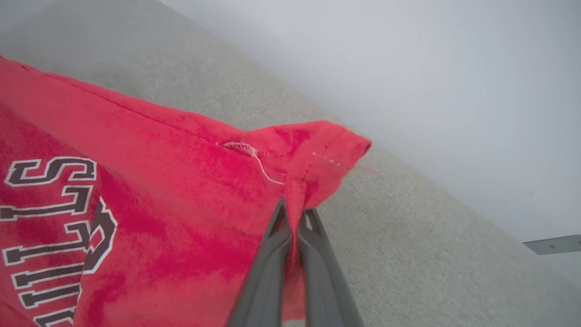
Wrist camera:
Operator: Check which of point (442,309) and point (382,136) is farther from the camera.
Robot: Point (382,136)
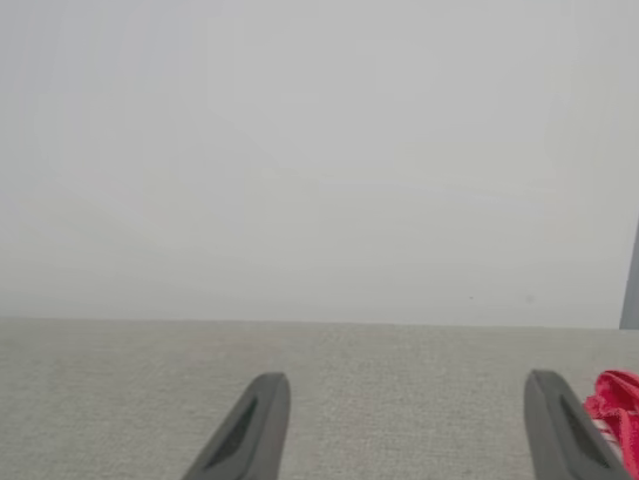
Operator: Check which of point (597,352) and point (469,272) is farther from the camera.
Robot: Point (469,272)
